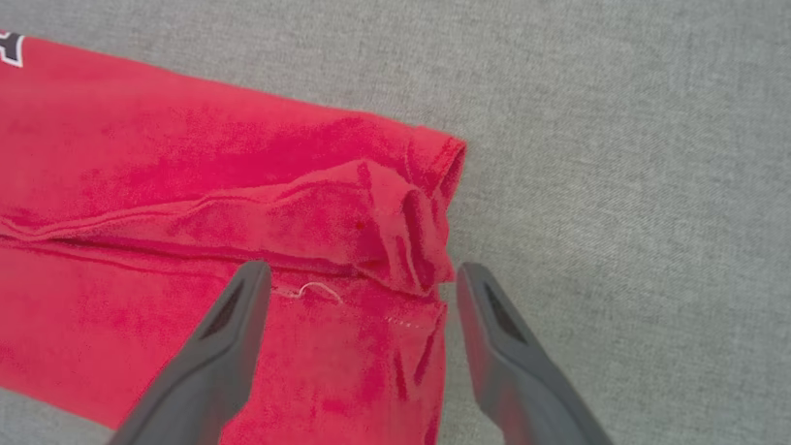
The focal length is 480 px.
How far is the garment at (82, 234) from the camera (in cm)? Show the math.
Physical size ~ 14.9 cm
Endpoints: (44, 401), (122, 61)
Size in the image = sqrt((122 - 44)**2 + (401 - 61)**2) = 349 px
Depth = focal length * physical size / size in the image = 480 * 14.9 / 349 = 20.5 cm
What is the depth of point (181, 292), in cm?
18.7
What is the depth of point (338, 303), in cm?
17.3
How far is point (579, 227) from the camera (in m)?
0.18
